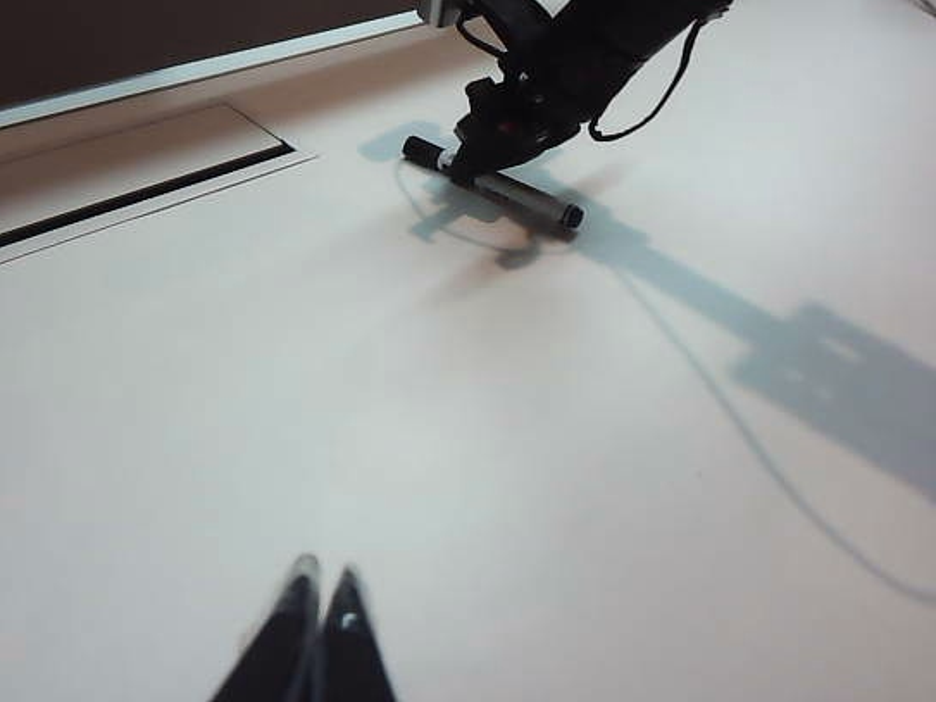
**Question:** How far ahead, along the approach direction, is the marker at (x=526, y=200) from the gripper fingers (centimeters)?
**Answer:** The marker at (x=526, y=200) is 41.9 cm ahead.

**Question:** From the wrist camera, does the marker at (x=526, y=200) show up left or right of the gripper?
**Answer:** right

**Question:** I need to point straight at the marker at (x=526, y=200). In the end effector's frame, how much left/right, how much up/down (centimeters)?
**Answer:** Go 9.0 cm right and 12.0 cm down.

